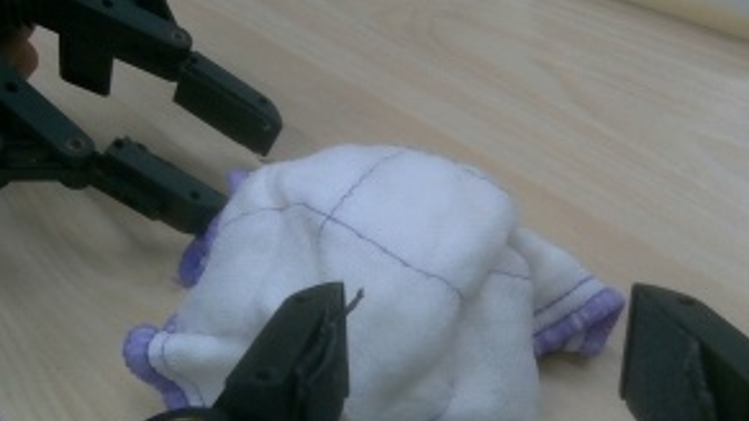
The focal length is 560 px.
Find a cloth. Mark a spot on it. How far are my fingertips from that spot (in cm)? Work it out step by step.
Where the fingertips would meet: at (479, 317), depth ≈ 11.2 cm
Cloth: at (383, 296), depth ≈ 12.1 cm
Forward = object depth - fingertip depth = 12.1 - 11.2 = 0.9 cm
Right of the fingertips ≈ -2.0 cm
Down from the fingertips ≈ -0.4 cm
Distance = sqrt(forward^2 + right^2 + down^2) = sqrt(0.9^2 + (-2.0)^2 + (-0.4)^2) = 2.2 cm
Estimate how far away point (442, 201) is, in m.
0.131
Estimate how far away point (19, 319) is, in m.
0.197
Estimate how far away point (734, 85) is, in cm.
25.0
